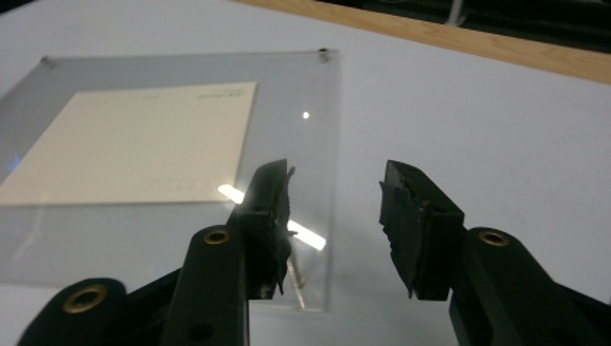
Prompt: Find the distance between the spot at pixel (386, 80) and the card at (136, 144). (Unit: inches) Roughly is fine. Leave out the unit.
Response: 9

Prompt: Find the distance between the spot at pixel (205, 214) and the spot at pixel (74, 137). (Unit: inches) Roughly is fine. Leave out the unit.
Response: 6

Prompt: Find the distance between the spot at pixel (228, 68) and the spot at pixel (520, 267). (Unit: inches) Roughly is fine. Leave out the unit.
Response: 12

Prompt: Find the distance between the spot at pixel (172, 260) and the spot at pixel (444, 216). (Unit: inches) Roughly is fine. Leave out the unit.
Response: 7

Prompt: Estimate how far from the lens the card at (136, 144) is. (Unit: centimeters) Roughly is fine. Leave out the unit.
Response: 26

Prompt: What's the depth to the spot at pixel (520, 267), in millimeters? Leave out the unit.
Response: 60

